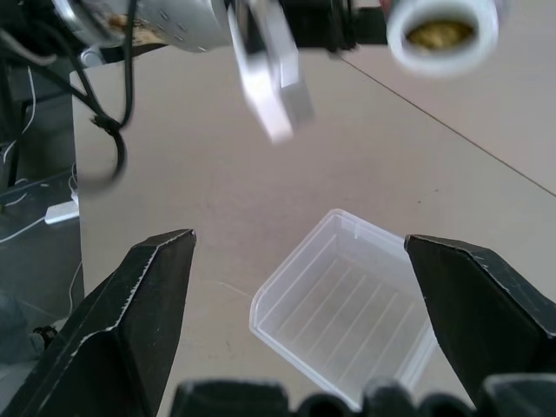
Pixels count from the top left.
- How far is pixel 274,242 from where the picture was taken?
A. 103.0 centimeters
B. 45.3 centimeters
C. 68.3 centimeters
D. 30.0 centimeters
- D
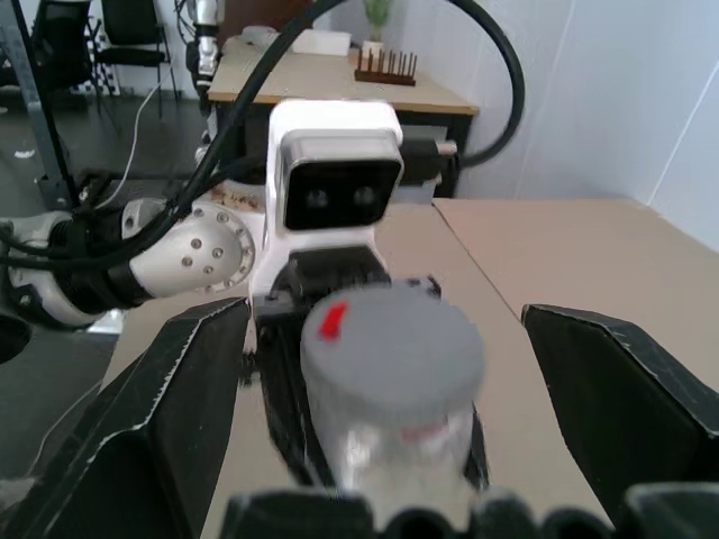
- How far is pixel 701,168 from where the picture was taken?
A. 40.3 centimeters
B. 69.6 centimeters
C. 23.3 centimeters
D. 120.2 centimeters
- B
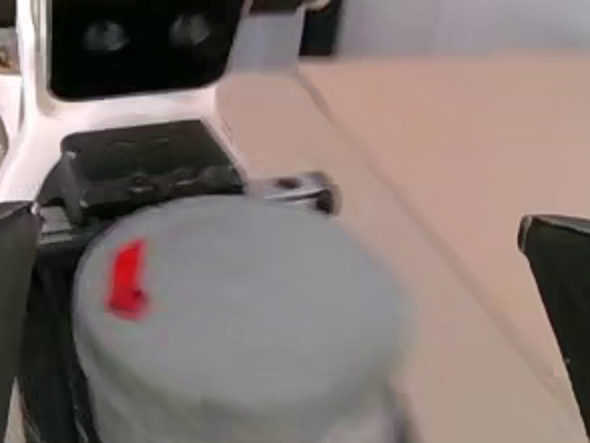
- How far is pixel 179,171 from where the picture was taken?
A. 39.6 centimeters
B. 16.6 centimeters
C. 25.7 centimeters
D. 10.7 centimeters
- B
